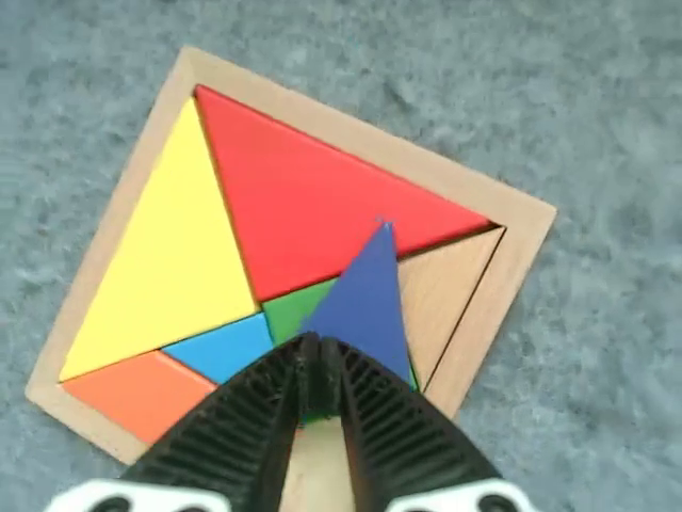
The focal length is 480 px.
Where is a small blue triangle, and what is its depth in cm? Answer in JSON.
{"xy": [218, 352], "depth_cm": 13.9}
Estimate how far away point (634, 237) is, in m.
0.129
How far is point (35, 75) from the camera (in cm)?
16.7
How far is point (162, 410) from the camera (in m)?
0.141
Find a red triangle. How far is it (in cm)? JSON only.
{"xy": [306, 202], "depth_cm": 13.8}
